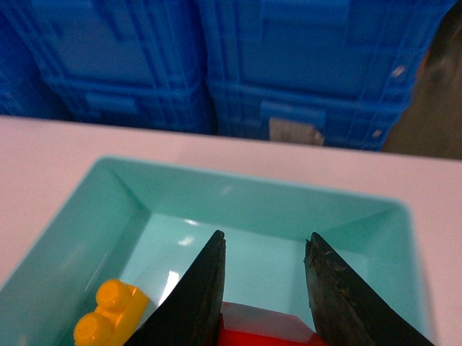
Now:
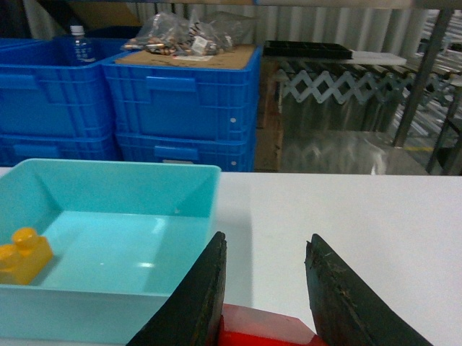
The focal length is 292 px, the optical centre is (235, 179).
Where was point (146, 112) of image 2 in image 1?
[253, 53]
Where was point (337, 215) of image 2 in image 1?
out of view
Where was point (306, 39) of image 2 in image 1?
out of view
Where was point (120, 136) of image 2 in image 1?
[214, 85]
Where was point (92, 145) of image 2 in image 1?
[177, 99]
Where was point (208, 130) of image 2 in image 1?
[349, 84]
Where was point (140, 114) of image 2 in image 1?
[244, 55]
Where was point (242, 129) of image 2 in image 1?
[409, 85]
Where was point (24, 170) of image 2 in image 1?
[99, 172]
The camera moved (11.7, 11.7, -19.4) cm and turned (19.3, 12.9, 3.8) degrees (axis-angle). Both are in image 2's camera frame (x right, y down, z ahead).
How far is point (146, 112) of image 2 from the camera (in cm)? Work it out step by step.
Same point in image 1: (253, 53)
Lens distortion: small
With the camera's turn undone = (253, 53) rotated by (-19.3, -12.9, -3.8) degrees = (183, 159)
Disparity in y = 159 − 112 = 47 px
Pixels from centre = 159 − 179 = -20 px
Depth = (focal length × move down − pixels from centre × move ahead) / disparity = (292 × 11.7 − (-20) × (-19.4)) / 47 = (3416.4 − 388) / 47 = 3028.4 / 47 = 64.4 cm
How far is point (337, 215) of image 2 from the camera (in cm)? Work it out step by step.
Same point in image 1: out of view, so can't triangulate
Depth by eye ≈ 52.5 cm
